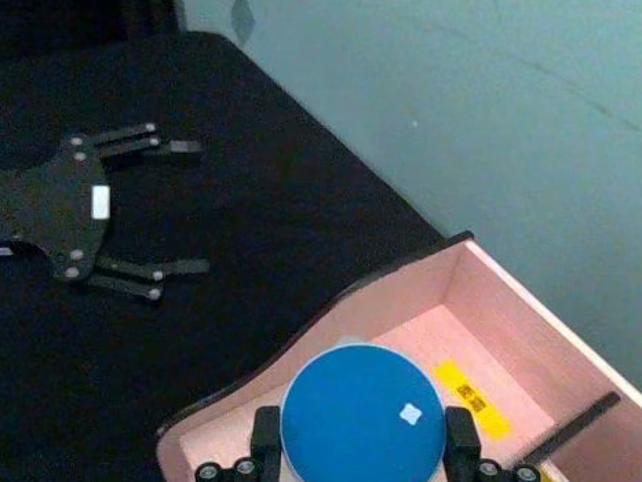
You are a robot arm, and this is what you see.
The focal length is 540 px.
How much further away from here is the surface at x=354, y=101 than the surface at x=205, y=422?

In this image, the surface at x=354, y=101 is behind the surface at x=205, y=422 by roughly 291 millimeters.

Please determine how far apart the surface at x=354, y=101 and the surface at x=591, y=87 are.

In the real scene, the surface at x=354, y=101 and the surface at x=591, y=87 are separated by 266 millimeters, point to point.

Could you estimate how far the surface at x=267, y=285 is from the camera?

From the viewpoint of this photo, the surface at x=267, y=285 is 442 millimeters away.

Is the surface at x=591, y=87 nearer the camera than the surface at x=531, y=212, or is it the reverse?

Between the surface at x=531, y=212 and the surface at x=591, y=87, the nearer to the camera turns out to be the surface at x=591, y=87.

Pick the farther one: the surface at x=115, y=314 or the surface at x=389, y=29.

Ranking the surface at x=115, y=314 and the surface at x=389, y=29 by depth, the farther comes out as the surface at x=389, y=29.

